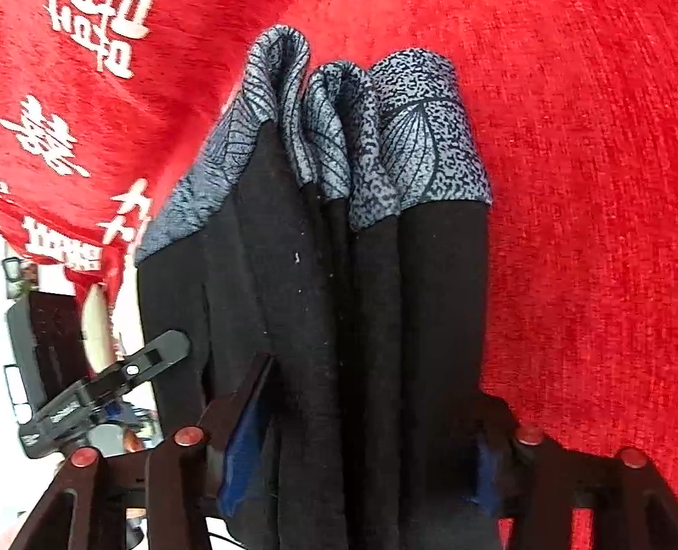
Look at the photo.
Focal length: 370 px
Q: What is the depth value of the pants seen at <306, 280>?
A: I'd estimate 10.3 centimeters.
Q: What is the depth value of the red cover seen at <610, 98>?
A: I'd estimate 9.0 centimeters.
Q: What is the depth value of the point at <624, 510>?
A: I'd estimate 4.5 centimeters.
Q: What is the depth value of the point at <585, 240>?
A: I'd estimate 10.2 centimeters.
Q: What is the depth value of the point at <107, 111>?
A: I'd estimate 41.1 centimeters.
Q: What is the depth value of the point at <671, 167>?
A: I'd estimate 7.7 centimeters.
